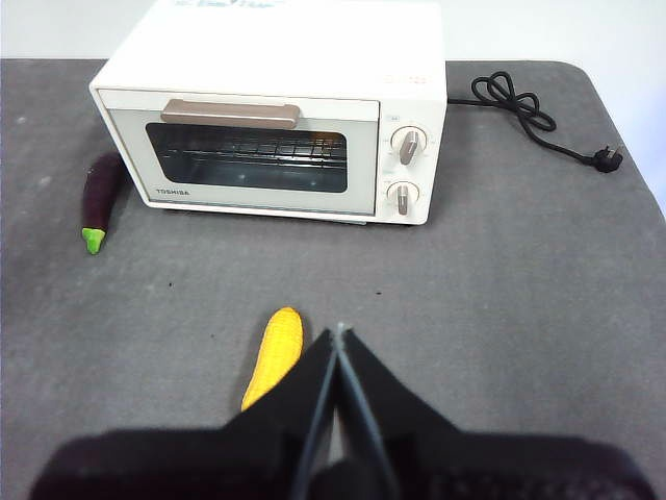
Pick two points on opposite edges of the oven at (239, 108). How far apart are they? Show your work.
True span ≈ 35.8 cm
Edge pixels: (95, 103), (444, 117)
Span in pixels = √((444 - 95)² + (117 - 103)²) = 349 px
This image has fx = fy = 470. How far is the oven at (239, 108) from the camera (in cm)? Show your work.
Distance from the camera = focal length × true span / span in pixels = 470 × 35.8 / 349 = 48.2 cm
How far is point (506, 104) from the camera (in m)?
0.761
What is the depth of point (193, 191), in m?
0.579
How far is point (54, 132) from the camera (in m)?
0.746
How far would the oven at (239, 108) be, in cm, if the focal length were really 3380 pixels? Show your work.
Distance from the camera = focal length × true span / span in pixels = 3380 × 35.8 / 349 = 346.7 cm
